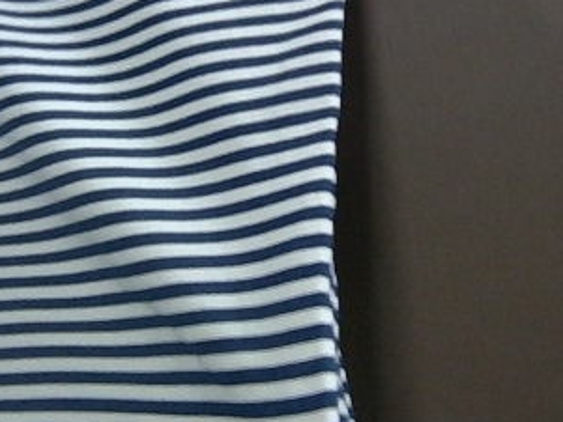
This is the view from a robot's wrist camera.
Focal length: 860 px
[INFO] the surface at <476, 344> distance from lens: 0.237 meters
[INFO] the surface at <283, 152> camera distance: 0.242 meters
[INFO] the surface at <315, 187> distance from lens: 0.237 meters
